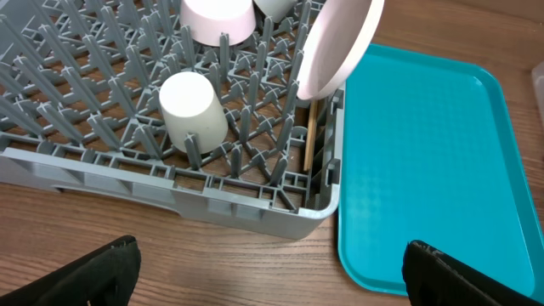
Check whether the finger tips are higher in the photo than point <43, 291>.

Yes.

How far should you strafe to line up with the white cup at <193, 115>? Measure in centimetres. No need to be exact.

Roughly 8 centimetres left.

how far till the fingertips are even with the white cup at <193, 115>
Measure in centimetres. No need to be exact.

20 centimetres or so.

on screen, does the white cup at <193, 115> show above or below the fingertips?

In the frame, the white cup at <193, 115> is above the fingertips.

